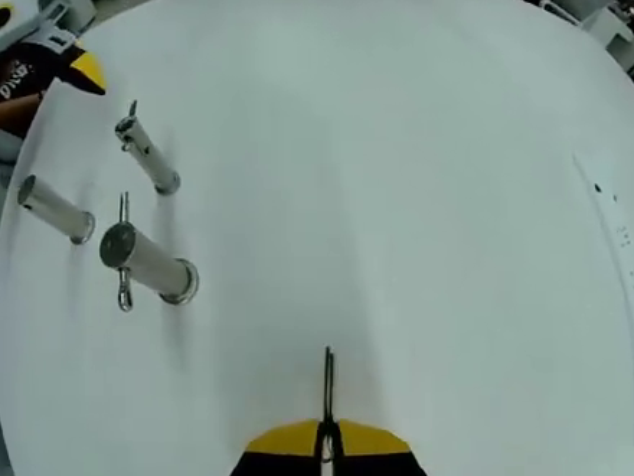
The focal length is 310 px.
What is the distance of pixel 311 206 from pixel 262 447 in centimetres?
13.3

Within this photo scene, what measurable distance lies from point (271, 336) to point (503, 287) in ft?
0.469

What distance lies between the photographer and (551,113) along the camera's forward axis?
0.237 metres

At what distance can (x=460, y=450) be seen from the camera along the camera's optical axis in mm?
128

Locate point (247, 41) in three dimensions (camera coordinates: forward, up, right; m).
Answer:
(0.251, 0.197, -0.066)

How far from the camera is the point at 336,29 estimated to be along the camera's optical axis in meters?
0.260

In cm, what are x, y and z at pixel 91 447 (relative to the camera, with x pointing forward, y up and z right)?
(11.9, -12.5, -14.6)

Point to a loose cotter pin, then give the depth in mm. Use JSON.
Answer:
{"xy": [326, 380], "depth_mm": 143}

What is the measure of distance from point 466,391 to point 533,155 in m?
0.201

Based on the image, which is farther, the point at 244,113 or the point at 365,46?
the point at 365,46

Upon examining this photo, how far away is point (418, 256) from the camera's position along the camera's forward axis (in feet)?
0.559

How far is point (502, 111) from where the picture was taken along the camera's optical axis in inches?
8.86

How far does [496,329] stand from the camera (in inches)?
6.08

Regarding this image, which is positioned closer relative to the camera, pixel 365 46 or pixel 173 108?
pixel 173 108

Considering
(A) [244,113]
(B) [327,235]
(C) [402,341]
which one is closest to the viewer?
(C) [402,341]

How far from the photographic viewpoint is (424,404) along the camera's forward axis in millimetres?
139

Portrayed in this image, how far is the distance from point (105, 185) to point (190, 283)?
116 millimetres

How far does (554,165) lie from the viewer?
20.7cm
